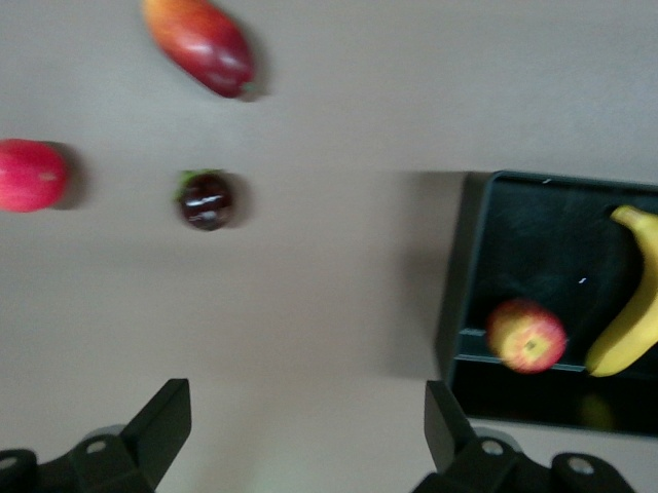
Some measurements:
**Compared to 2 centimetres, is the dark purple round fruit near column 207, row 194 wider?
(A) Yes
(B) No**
(A)

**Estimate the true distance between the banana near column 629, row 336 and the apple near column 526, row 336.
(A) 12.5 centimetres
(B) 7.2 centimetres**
(A)

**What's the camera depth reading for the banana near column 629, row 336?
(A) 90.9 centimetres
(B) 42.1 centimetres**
(B)

